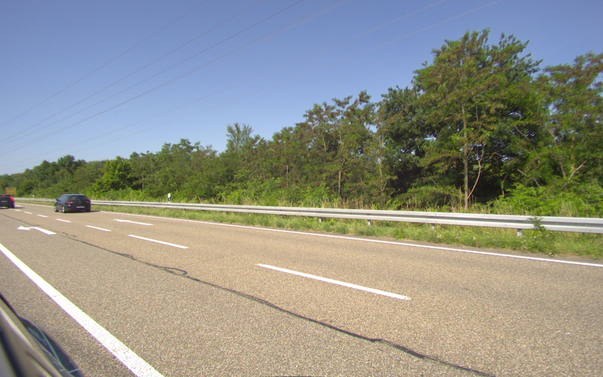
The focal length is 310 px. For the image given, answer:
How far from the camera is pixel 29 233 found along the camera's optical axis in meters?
12.1

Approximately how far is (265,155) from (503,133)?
53.6 ft

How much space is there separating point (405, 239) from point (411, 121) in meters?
12.8

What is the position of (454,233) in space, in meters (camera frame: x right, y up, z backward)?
(4.08, -1.16, -8.08)

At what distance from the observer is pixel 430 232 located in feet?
28.2

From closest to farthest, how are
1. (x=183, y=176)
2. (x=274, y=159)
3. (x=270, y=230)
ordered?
(x=270, y=230) → (x=274, y=159) → (x=183, y=176)

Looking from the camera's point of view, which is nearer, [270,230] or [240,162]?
[270,230]

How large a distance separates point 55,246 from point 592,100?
22.0 metres

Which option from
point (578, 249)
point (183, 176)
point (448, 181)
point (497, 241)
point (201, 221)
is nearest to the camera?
point (578, 249)

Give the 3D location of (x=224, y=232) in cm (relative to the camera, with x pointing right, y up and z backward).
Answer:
(-258, -155, -1114)

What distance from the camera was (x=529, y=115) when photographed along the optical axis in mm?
16215

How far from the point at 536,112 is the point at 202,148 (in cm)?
3152

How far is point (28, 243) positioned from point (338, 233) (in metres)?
9.55

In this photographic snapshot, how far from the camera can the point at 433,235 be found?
8.27m

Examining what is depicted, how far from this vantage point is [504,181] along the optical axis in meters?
20.0

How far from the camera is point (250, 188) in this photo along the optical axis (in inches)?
868

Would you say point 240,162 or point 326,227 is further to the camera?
point 240,162

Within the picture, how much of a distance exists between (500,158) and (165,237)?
70.0 ft

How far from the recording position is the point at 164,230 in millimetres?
12253

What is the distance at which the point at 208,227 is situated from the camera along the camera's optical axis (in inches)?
506

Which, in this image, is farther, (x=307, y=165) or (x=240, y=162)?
(x=240, y=162)

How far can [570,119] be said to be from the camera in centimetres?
1500

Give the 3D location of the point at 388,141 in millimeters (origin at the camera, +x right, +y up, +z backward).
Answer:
(6525, 3207, -22422)
